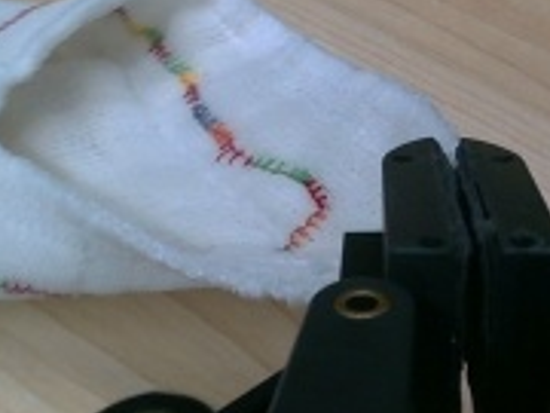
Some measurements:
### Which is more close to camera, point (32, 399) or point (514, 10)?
point (32, 399)

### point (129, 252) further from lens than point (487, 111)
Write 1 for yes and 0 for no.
0

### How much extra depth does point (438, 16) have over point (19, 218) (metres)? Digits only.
0.050

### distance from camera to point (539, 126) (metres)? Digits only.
0.182

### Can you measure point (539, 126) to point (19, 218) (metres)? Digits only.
0.135

